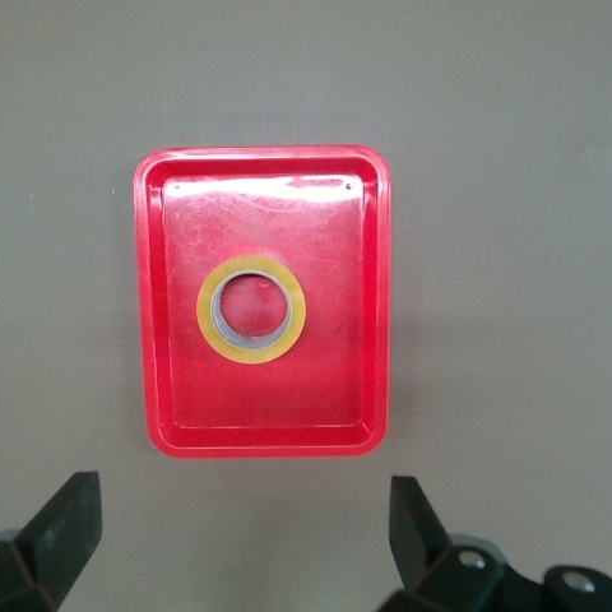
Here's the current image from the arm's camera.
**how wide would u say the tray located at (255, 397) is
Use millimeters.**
262 mm.

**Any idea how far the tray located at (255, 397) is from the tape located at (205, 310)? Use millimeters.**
126 mm.

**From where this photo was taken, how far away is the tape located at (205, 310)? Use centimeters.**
50.0 cm.

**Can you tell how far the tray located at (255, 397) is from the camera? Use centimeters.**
56.3 cm.

